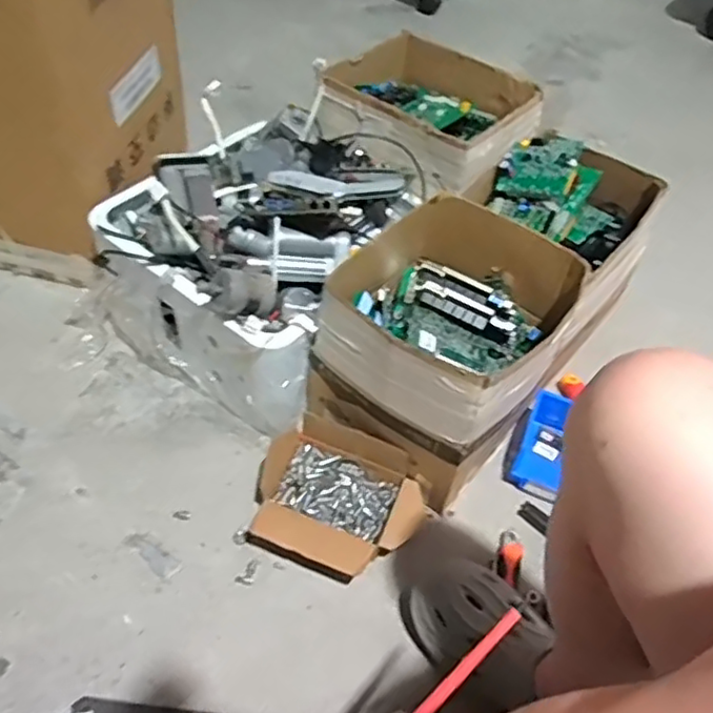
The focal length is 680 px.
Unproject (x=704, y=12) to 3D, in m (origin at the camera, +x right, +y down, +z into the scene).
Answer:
(1.003, -0.994, 1.946)

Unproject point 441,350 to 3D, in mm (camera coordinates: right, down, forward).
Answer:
(105, -7, 838)

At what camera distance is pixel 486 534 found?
0.931 m

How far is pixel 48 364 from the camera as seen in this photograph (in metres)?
1.059

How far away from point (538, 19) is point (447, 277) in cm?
140.3

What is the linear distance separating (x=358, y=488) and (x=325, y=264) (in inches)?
12.13

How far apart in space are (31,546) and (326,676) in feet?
1.351

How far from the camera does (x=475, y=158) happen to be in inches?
39.50

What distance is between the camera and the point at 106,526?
0.896 m

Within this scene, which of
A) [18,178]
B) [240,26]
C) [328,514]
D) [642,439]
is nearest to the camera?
[642,439]

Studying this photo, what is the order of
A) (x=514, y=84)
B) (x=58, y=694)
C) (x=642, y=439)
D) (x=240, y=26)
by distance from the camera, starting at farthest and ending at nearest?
1. (x=240, y=26)
2. (x=514, y=84)
3. (x=58, y=694)
4. (x=642, y=439)

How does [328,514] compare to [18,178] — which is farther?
[18,178]

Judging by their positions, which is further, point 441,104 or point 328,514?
point 441,104

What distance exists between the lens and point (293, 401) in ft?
3.126

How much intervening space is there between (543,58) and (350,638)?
1.667 meters

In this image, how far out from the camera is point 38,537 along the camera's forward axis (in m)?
0.878

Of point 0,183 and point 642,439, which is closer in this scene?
point 642,439

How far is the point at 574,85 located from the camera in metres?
1.788

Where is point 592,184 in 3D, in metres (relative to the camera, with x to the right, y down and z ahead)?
(0.379, -0.276, 1.085)

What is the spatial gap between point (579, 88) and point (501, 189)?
0.987 metres

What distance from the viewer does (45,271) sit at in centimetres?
115.0

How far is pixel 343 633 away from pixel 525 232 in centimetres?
56.3

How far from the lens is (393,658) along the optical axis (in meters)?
0.810
